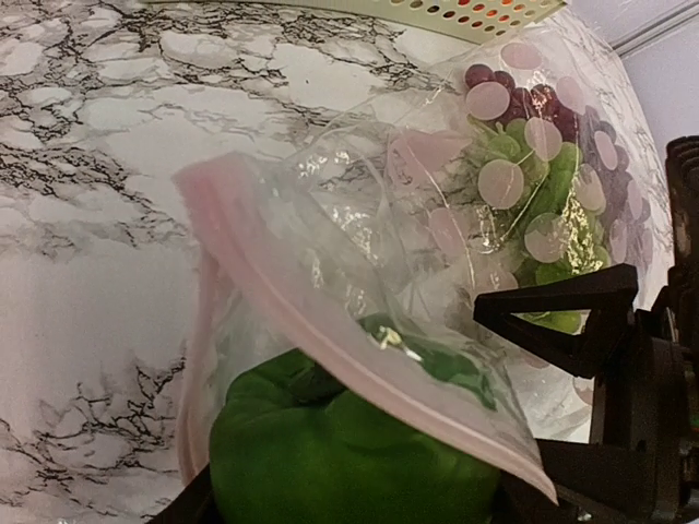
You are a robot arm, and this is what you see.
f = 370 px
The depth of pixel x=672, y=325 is 11.5cm.
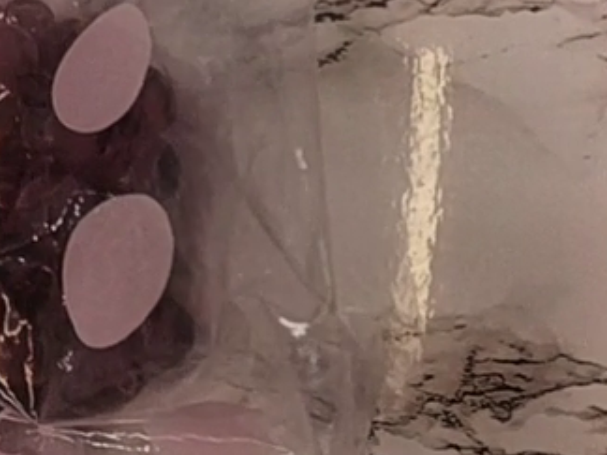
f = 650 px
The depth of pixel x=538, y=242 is 16.5cm.
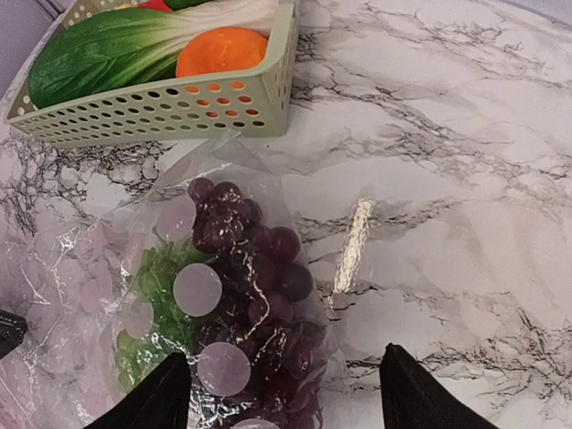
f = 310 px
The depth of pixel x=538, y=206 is 17.3cm.
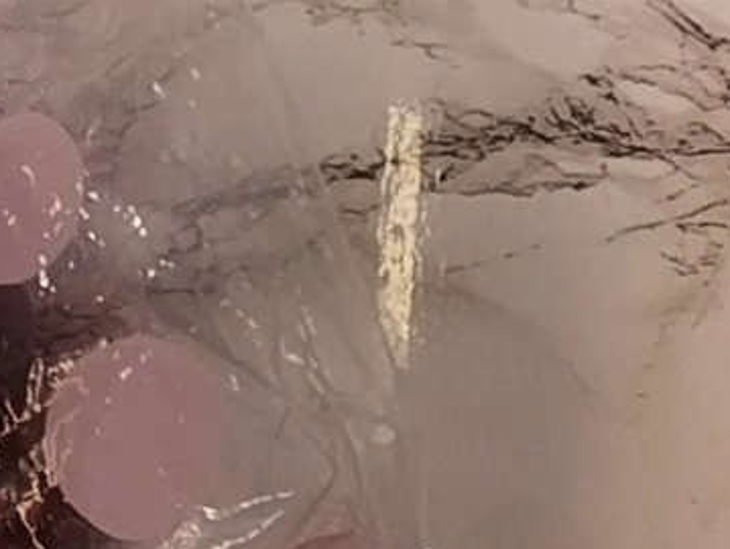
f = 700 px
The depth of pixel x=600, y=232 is 14.7cm.
